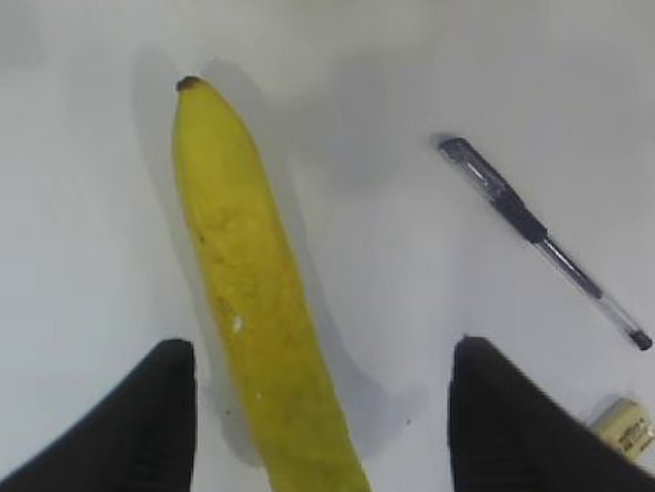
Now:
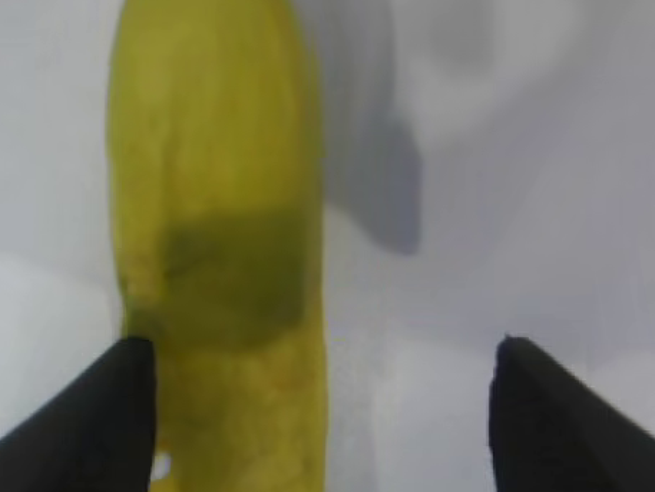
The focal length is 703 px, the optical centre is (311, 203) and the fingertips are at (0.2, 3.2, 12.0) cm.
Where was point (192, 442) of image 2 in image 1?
[249, 305]
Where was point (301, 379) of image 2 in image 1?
[287, 262]
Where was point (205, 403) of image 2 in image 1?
[249, 283]
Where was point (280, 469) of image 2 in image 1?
[289, 306]
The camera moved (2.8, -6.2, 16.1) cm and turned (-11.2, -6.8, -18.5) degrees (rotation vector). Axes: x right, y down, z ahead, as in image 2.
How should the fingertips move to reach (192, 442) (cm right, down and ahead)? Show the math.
Match in image 1: (249, 305)
Lens distortion: small
Without the rotation = (249, 305) rotated by (11.2, 6.8, 18.5) degrees = (325, 158)
Parallax in y = 158 - 442 = -284 px
Pixels from centre = 158 - 203 = -45 px
Depth = (focal length * move down - pixels from centre * move ahead) / parallax = (703 * (-6.2) - (-45) * 16.1) / (-284) = (-4358.6 - (-724.5)) / (-284) = -3634.1 / (-284) = 12.8 cm
Right of the camera = (x - centre x) * depth / focal length = (192 - 311) * 12.8 / 703 = -2.2 cm
Down from the camera = (y - centre y) * depth / focal length = (442 - 203) * 12.8 / 703 = 4.4 cm
From the fingertips = (right, down, depth) - fingertips = (-2.2, 4.4, 12.8) - (0.2, 3.2, 12.0) = (-2.4, 1.2, 0.8) cm
Between the fingers? maybe
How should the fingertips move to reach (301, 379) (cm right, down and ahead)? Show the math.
Match in image 1: (287, 262)
Lens distortion: small
Without the rotation = (287, 262) rotated by (11.2, 6.8, 18.5) degrees = (374, 129)
Parallax in y = 129 - 379 = -250 px
Pixels from centre = 129 - 203 = -74 px
Depth = (focal length * move down - pixels from centre * move ahead) / parallax = (703 * (-6.2) - (-74) * 16.1) / (-250) = (-4358.6 - (-1191.4)) / (-250) = -3167.2 / (-250) = 12.7 cm
Right of the camera = (x - centre x) * depth / focal length = (301 - 311) * 12.7 / 703 = -0.2 cm
Down from the camera = (y - centre y) * depth / focal length = (379 - 203) * 12.7 / 703 = 3.2 cm
From the fingertips = (right, down, depth) - fingertips = (-0.2, 3.2, 12.7) - (0.2, 3.2, 12.0) = (-0.4, 0.0, 0.7) cm
Between the fingers? maybe
